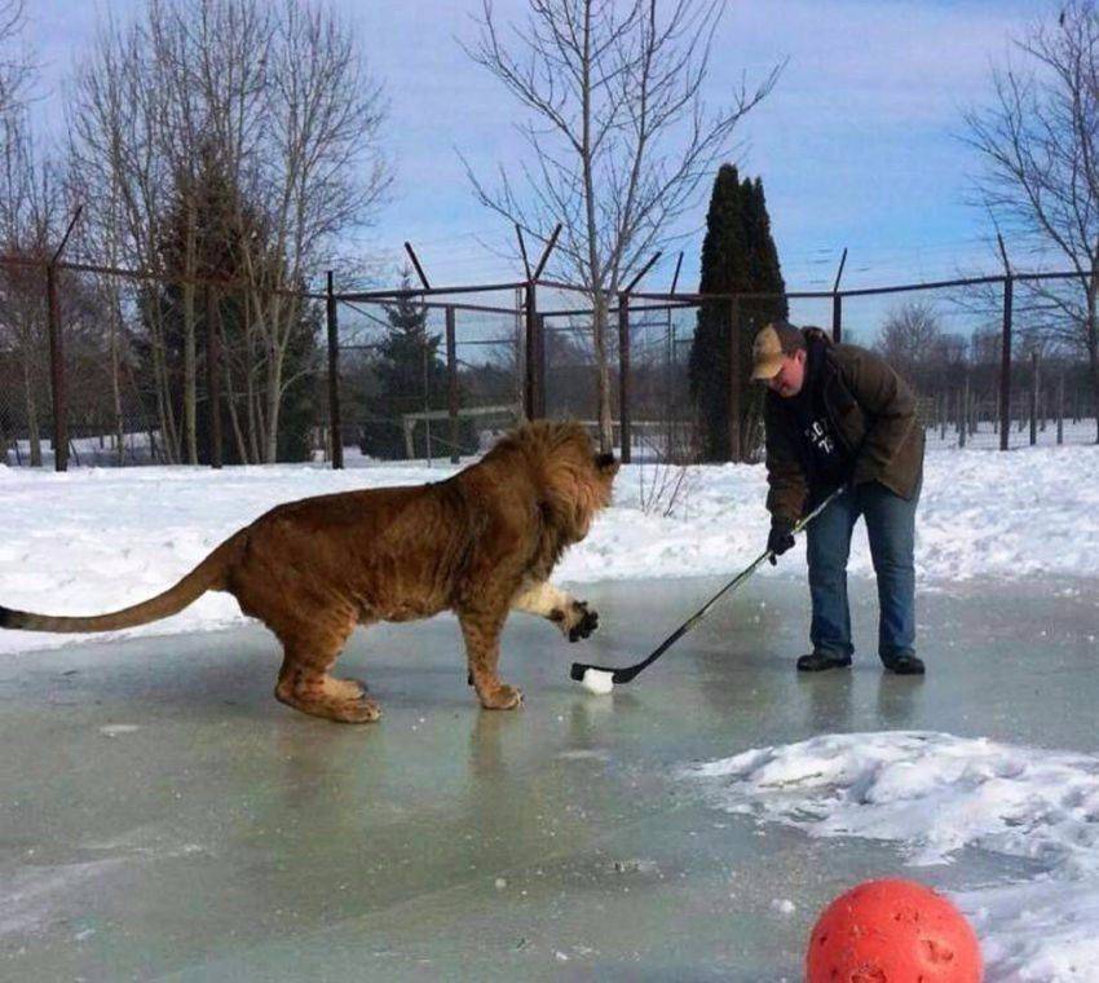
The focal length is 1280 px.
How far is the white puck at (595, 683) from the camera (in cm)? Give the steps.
Opposite edges: (580, 684), (614, 685)
True size ≈ 15.6 cm
Apparent size = √((614 − 580)² + (685 − 684)²) = 34 px
Depth = focal length × true size ÷ apparent size = 1280 × 15.6 ÷ 34 = 587.3 cm
